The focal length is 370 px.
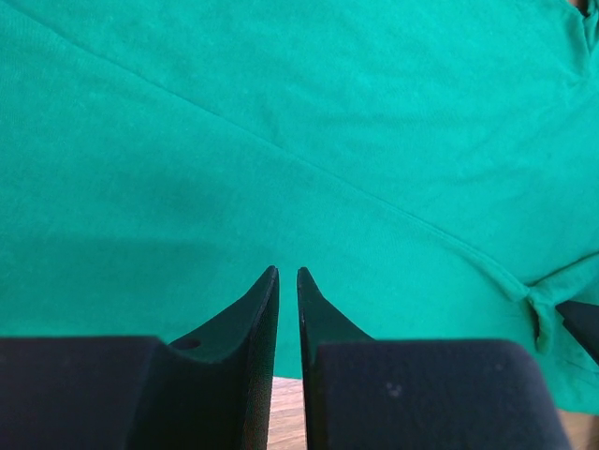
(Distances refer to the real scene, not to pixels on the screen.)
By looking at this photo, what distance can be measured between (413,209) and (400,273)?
0.146 ft

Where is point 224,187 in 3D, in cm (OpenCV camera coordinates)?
(-4.0, -2.2, 19.1)

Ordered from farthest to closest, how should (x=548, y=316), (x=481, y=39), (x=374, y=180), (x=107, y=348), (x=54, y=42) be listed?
(x=548, y=316) → (x=481, y=39) → (x=374, y=180) → (x=54, y=42) → (x=107, y=348)

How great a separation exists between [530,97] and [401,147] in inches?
5.45

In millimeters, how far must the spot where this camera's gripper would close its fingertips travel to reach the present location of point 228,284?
60

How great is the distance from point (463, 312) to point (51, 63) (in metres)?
0.30

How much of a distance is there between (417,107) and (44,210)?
218 mm

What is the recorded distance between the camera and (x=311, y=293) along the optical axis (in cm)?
11.2

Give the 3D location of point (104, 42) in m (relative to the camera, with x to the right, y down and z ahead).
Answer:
(-0.087, -0.082, 0.159)

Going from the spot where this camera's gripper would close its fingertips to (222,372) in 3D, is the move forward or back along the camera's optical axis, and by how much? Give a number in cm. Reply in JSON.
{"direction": "back", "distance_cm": 9.6}

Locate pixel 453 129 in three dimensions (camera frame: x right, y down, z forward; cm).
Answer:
(10.7, -7.0, 25.7)

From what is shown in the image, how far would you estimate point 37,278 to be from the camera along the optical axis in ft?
0.52

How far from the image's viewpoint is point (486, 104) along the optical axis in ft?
0.88

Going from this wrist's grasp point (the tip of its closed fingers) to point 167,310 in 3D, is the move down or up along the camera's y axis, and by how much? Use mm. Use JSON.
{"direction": "down", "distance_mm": 23}

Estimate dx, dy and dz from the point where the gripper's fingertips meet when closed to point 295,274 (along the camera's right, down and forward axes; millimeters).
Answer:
(2, 7, 66)

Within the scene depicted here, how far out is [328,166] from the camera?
21.6 centimetres

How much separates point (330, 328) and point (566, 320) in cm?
33.2

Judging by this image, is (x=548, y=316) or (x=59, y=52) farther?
(x=548, y=316)

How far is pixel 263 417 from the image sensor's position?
0.339 ft

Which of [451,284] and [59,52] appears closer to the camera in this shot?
[59,52]

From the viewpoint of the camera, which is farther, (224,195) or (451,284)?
(451,284)

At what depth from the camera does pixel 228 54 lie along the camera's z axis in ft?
0.60

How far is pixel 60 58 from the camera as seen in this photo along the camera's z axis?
0.15 meters

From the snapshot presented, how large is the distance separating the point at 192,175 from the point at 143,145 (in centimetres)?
2.6

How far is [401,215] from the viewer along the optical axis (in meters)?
0.24

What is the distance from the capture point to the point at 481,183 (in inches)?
10.90

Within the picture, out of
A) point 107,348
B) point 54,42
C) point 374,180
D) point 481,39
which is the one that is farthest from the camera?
point 481,39
